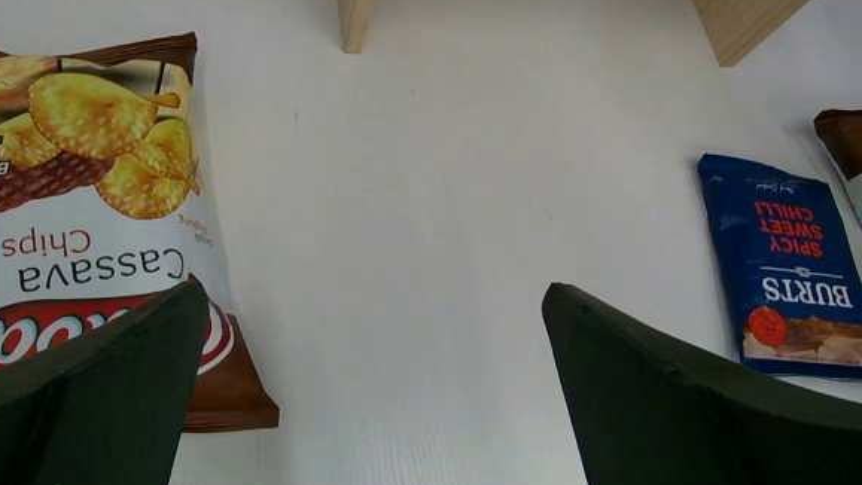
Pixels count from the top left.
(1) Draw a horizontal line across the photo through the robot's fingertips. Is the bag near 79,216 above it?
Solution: yes
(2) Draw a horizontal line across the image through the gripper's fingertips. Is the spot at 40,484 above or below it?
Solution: below
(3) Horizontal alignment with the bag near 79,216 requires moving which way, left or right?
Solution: left
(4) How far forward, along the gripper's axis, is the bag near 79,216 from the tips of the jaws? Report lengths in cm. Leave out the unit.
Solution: 12.6
